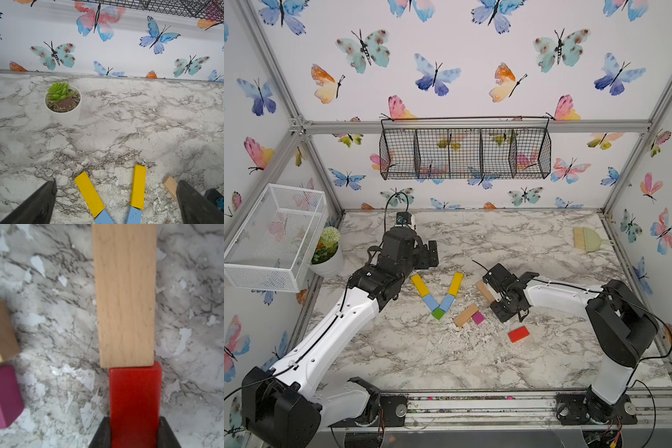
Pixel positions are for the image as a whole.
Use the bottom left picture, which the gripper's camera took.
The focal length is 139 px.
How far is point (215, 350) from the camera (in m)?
0.094
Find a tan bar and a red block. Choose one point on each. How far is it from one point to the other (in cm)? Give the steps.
Tan bar: pixel (125, 295), depth ≈ 6.7 cm
Red block: pixel (134, 406), depth ≈ 7.9 cm
Difference in the image plane ≈ 5.5 cm
Depth difference = 7.9 - 6.7 = 1.2 cm
Distance = sqrt(difference in the image plane^2 + depth difference^2) = sqrt(5.5^2 + 1.2^2) = 5.6 cm
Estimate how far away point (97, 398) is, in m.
0.093
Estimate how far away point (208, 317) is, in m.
0.089
